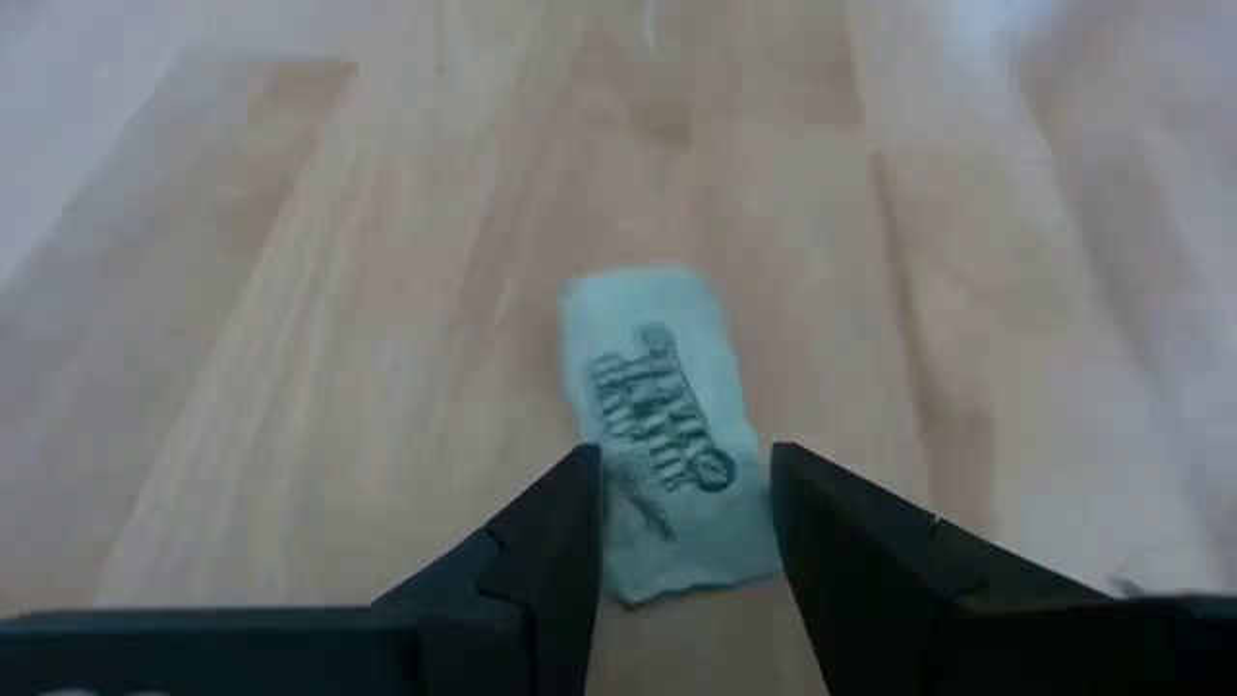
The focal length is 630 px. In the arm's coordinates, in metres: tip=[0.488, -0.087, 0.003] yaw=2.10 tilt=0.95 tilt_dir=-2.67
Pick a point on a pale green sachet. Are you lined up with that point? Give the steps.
Pale green sachet: at (658, 406)
Spot straight below the gripper: (679, 468)
Gap right in the image ≈ -0.004 m
Gap up in the image ≈ 0.011 m
Image right, in the arm's axes = (cos(yaw), sin(yaw)) = (cos(2.10), sin(2.10)) = (-0.505, 0.863)
Image up, in the arm's axes = (-sin(yaw), cos(yaw)) = (-0.863, -0.505)
Move = gap right × image right + gap up × image up = -0.004 × (-0.505, 0.863) + 0.011 × (-0.863, -0.505) = (-0.007, -0.009) m
Target = tip + move = (0.488, -0.087) + (-0.007, -0.009) = (0.481, -0.096) m
Distance to move = √((-0.007)² + (-0.009)²) = 0.011 m
Lined up (within 0.02 m)? 0.011 < 0.02, so yes
